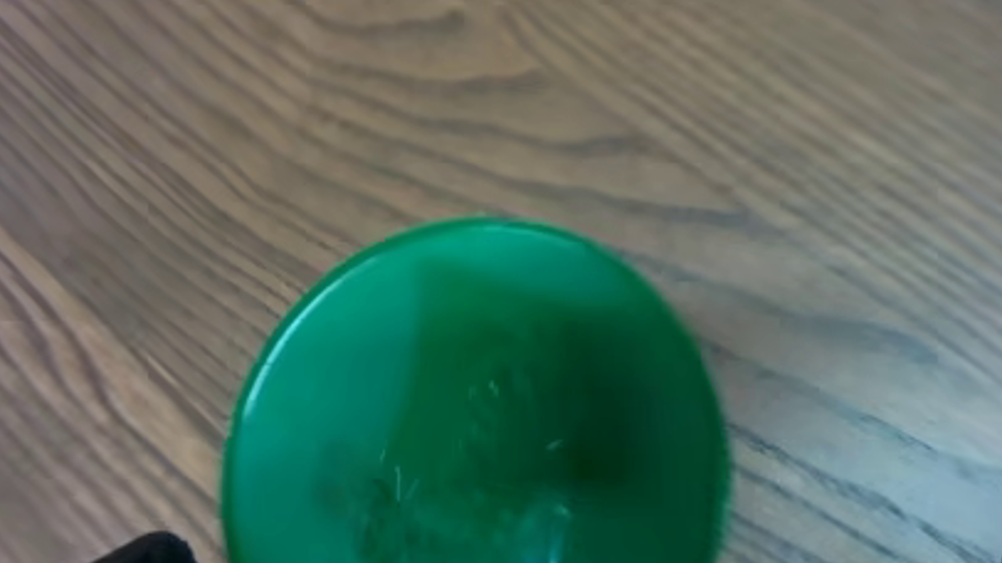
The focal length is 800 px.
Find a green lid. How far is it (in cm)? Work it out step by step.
Location: (477, 460)
Edge pixels: (223, 476), (726, 476)
Span in the image = 726 - 223 = 503 px
True span ≈ 6.4 cm
Distance from the camera = focal length × true span / span in the image = 800 × 6.4 / 503 = 10.2 cm
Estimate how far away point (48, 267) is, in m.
0.208
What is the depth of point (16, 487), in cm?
19.4
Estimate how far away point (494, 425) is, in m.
0.099
